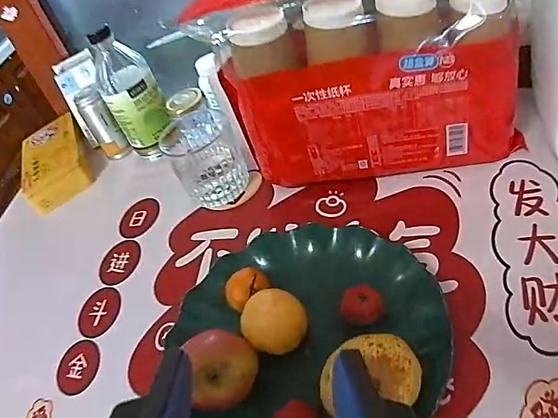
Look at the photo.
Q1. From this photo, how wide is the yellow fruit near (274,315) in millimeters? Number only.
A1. 53

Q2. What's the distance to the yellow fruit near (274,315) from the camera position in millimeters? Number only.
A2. 360

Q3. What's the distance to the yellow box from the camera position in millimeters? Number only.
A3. 620

